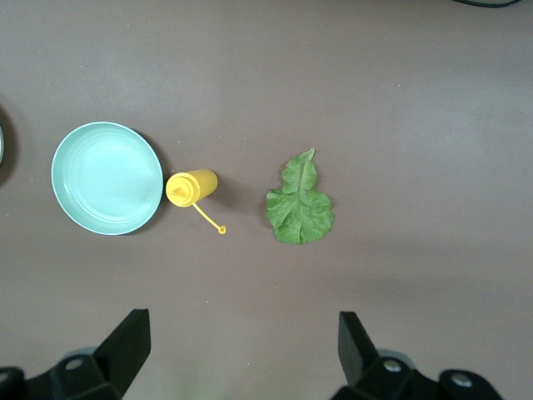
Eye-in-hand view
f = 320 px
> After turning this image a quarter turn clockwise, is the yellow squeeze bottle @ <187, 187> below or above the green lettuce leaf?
above
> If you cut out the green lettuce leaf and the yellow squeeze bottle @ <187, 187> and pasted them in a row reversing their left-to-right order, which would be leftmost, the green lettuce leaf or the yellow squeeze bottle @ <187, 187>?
the green lettuce leaf
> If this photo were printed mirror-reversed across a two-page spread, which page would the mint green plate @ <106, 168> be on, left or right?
right
